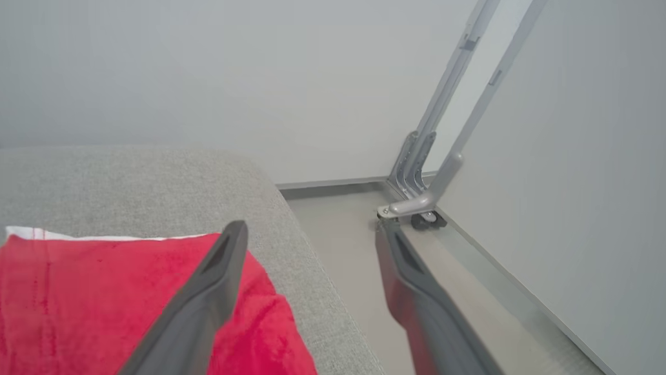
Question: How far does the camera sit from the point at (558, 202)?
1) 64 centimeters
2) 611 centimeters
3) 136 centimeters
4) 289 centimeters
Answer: 1

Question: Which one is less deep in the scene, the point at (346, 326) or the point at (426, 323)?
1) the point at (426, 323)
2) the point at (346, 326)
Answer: 1

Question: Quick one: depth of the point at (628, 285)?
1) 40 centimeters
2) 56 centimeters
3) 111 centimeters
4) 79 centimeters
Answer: 2

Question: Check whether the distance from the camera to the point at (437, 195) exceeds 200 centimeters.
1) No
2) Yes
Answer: 1

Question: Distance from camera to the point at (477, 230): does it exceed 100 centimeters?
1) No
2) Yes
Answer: 1

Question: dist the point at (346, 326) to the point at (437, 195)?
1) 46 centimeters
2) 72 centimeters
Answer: 2

